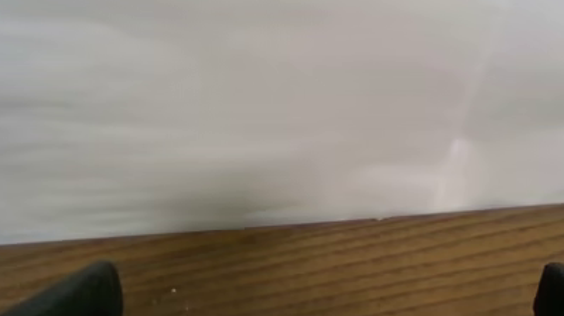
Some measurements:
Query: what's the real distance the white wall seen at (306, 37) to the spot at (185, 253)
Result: 0.137 m
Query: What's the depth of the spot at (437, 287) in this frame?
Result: 0.238 m
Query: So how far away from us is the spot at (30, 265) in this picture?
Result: 0.260 m
